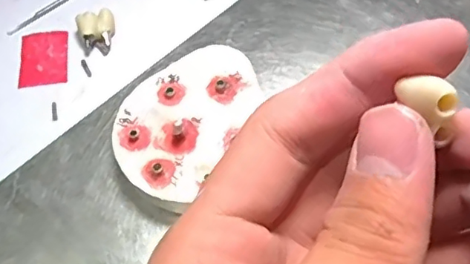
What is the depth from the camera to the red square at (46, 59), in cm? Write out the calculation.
Opposite edges: (43, 32), (43, 85)
Real span parallel to the image plane ≈ 2.4 cm
Apparent span = 85 − 32 = 53 px
Focal length ≈ 550 px
Distance from the camera = focal length × real span / apparent span = 550 × 2.4 / 53 = 24.9 cm
